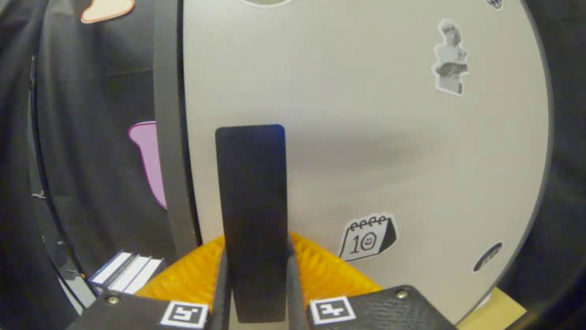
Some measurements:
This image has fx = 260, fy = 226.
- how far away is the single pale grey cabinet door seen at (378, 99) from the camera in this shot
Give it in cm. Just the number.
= 13.1
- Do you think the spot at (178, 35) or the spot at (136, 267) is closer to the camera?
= spot at (178, 35)
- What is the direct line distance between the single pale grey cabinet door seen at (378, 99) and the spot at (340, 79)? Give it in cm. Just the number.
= 2.5
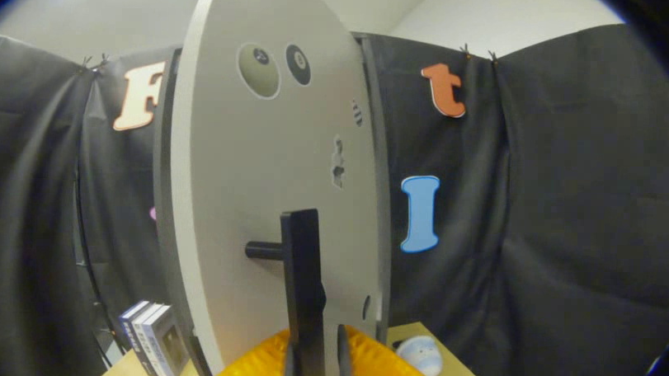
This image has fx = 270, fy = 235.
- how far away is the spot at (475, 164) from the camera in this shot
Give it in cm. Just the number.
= 98.8
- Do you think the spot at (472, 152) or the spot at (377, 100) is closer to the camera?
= spot at (377, 100)
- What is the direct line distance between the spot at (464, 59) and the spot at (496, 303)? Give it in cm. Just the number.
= 129.1
